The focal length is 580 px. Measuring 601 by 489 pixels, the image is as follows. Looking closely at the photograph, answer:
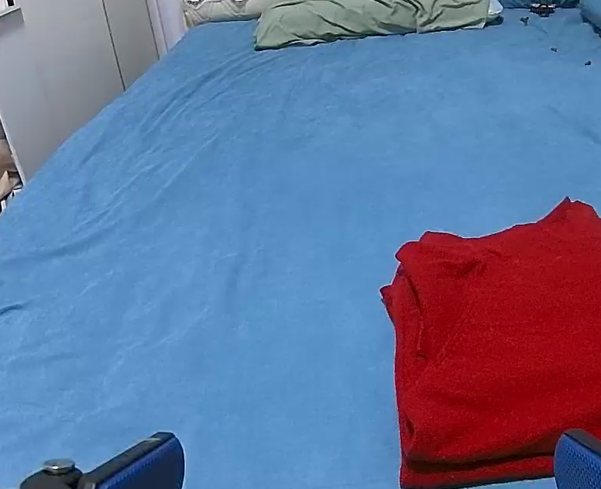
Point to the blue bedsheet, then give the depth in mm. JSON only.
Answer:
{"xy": [236, 232], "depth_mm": 645}

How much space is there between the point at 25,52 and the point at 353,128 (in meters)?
0.80

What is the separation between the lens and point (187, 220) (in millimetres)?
695

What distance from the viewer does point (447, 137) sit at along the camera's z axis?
2.521 feet

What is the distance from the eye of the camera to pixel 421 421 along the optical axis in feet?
1.12

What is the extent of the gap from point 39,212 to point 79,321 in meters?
0.30

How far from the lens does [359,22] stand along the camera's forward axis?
139.6cm

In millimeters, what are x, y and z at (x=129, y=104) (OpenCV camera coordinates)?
(-362, -297, 1151)

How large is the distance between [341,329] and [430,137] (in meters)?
0.41

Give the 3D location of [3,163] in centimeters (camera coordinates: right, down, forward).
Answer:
(-64.3, -18.6, 111.6)

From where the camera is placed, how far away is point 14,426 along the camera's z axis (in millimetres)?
433

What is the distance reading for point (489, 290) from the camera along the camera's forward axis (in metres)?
0.45

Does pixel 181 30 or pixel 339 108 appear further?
pixel 181 30

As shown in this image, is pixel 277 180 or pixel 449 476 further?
pixel 277 180

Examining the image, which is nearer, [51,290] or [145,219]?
[51,290]

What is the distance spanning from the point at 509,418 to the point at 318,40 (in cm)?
126.5

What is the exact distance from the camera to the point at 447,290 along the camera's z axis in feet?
1.52

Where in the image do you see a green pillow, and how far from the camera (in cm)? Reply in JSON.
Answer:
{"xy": [375, 8], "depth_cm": 139.0}

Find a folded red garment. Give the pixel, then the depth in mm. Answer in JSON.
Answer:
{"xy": [538, 342], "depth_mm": 388}

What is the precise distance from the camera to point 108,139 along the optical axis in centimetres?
99.3
